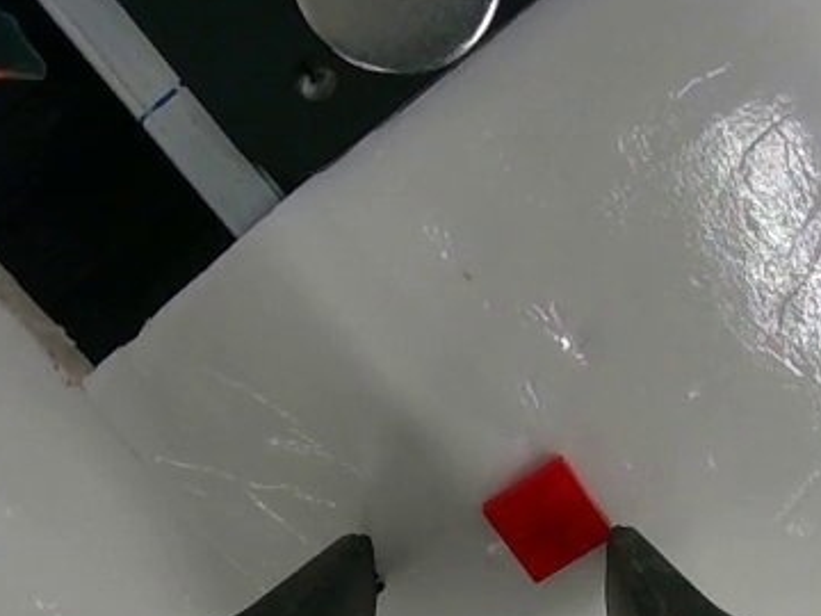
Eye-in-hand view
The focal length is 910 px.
Is the right half of the image free of the small red brick at (546,516)?
=> no
One statement says the small red brick at (546,516) is right of the image centre; another says it is left. Which should be accepted, the second or the first?
=> the first
